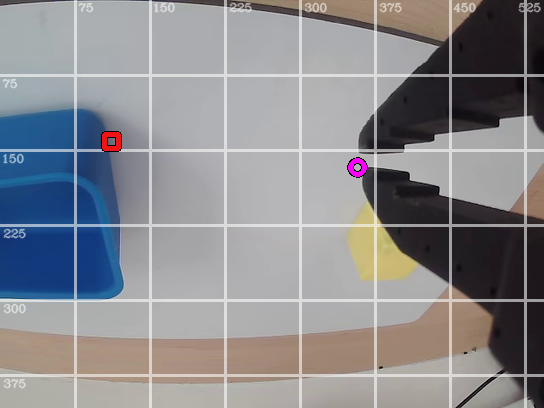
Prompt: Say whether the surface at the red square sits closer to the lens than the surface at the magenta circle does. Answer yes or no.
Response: yes

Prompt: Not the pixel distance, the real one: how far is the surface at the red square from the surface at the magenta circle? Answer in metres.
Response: 0.229

